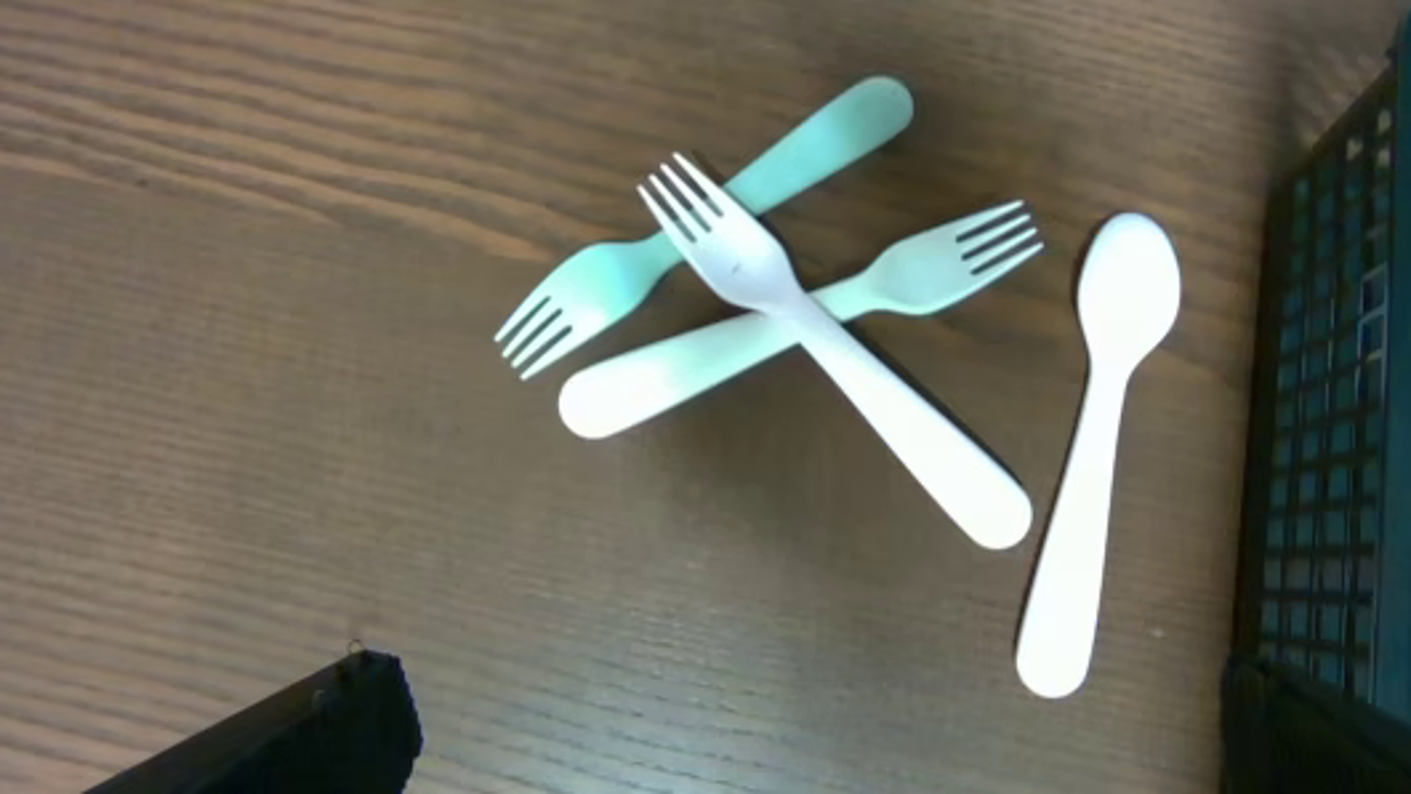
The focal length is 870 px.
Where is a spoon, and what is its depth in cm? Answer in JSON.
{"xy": [1130, 275], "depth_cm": 28.7}
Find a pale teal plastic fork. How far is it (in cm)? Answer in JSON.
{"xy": [597, 286], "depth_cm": 27.3}
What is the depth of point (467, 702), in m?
0.256
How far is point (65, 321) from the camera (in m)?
0.272
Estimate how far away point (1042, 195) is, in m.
0.295
